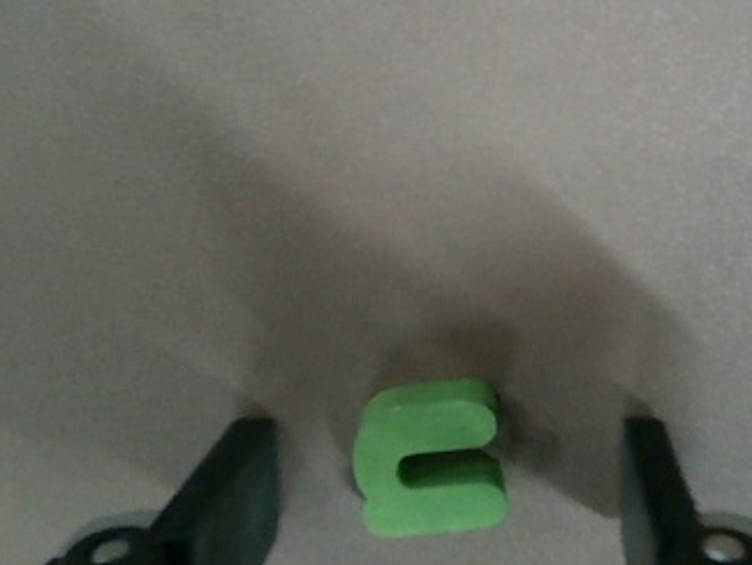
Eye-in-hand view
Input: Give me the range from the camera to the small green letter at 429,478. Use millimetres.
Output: ~144 millimetres
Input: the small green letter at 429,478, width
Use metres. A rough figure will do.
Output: ~0.02 metres
